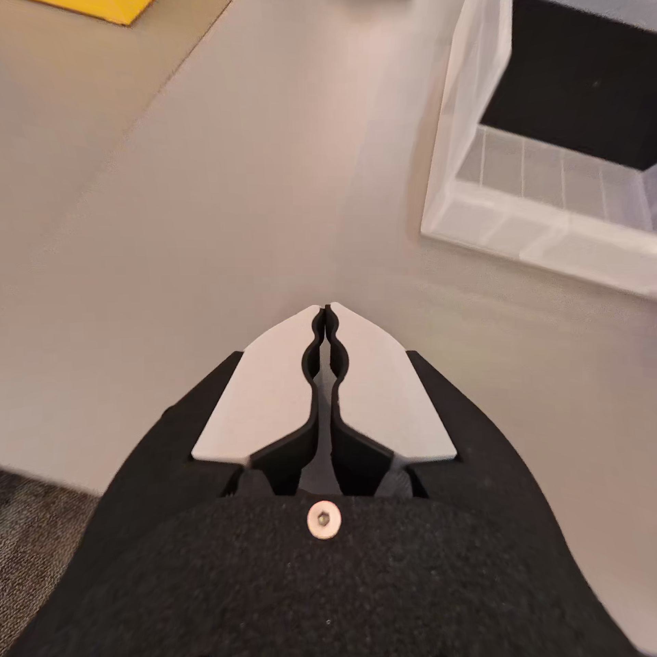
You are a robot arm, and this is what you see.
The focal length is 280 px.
For this image, determine the depth of the bare grey table near x=248, y=178.
A: 349 millimetres
B: 197 millimetres
B
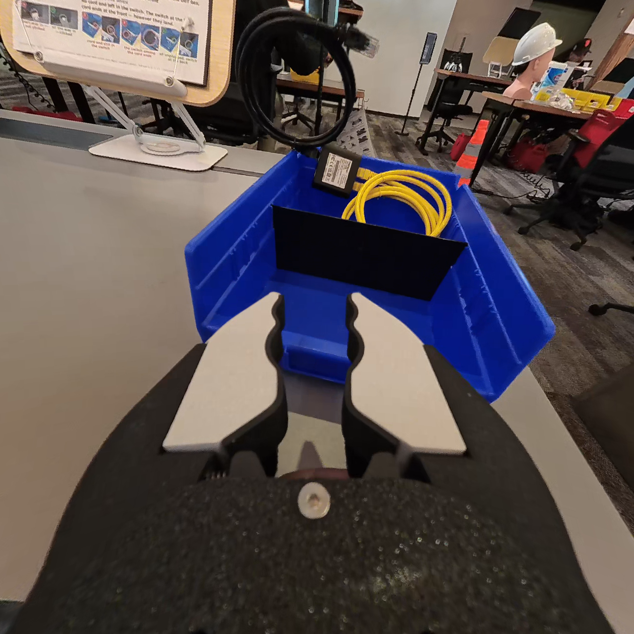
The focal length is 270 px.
For this image, determine the depth of the small black switch near x=337, y=169.
A: 332 millimetres
B: 477 millimetres
C: 686 millimetres
D: 231 millimetres
A
